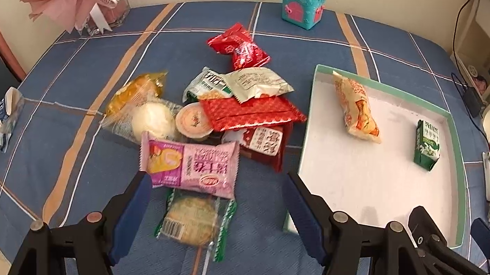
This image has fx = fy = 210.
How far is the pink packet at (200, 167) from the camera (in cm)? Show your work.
True span ≈ 10.5 cm
Edge pixels: (139, 162), (237, 171)
Span in pixels = √((237 - 139)² + (171 - 162)²) = 98 px
Depth = focal length × true span / span in pixels = 210 × 10.5 / 98 = 22.5 cm
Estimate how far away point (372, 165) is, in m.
0.21
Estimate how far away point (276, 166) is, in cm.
21.8
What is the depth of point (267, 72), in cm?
29.0
